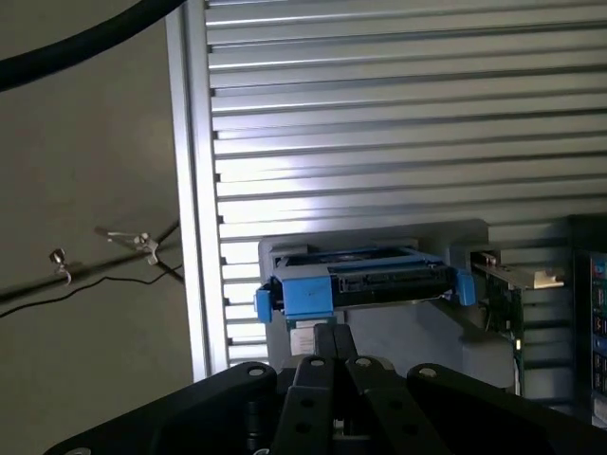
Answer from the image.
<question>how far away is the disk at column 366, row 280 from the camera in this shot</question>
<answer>approx. 20.3 cm</answer>
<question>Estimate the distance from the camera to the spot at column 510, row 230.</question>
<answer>approx. 35.6 cm</answer>
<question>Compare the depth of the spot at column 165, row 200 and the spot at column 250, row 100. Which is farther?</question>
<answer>the spot at column 165, row 200</answer>
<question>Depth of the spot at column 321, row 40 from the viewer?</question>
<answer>approx. 34.8 cm</answer>
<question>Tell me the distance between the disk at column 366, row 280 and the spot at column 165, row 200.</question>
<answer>approx. 114.4 cm</answer>
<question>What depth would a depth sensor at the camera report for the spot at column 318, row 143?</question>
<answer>approx. 35.3 cm</answer>
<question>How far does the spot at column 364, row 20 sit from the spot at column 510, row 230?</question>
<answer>approx. 24.3 cm</answer>
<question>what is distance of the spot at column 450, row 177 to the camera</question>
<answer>approx. 35.3 cm</answer>
